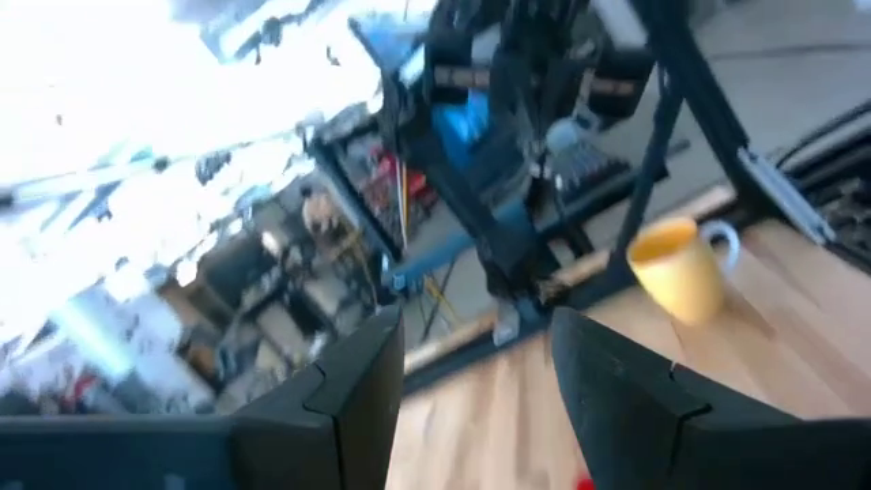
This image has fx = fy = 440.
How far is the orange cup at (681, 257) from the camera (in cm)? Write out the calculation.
Actual size: about 10.7 cm
Edge pixels: (665, 308), (693, 222)
Size in the image = sqrt((693 - 665)^2 + (308 - 222)^2) = 90 px
Depth = focal length * actual size / size in the image = 440 * 10.7 / 90 = 52.3 cm
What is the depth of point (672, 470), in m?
0.060
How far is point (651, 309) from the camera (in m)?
0.597
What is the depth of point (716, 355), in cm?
46.4
